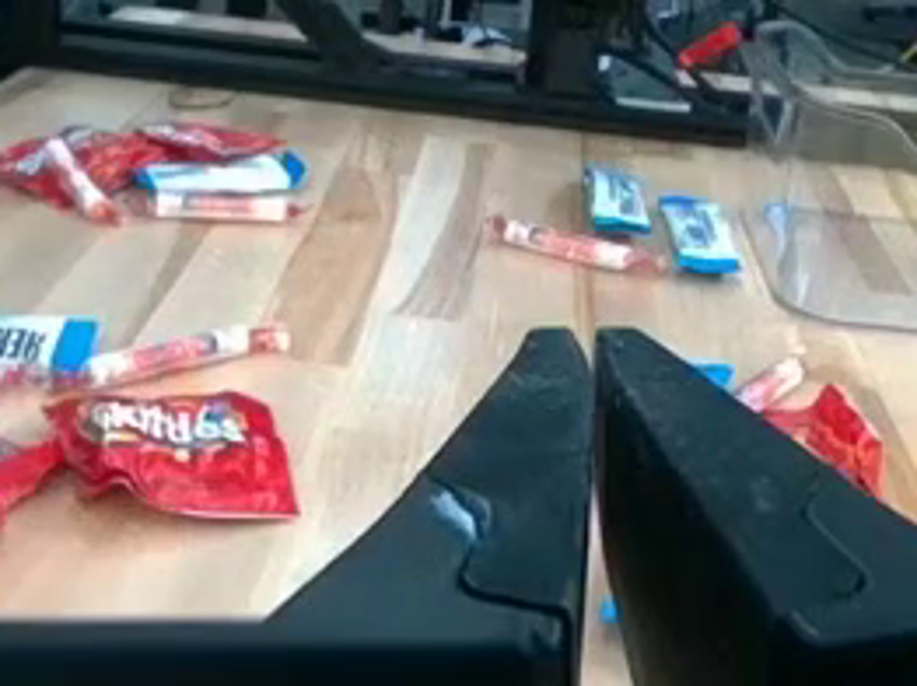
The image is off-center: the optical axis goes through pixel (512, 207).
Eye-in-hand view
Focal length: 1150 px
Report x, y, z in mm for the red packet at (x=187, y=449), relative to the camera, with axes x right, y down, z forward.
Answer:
(-102, 83, 373)
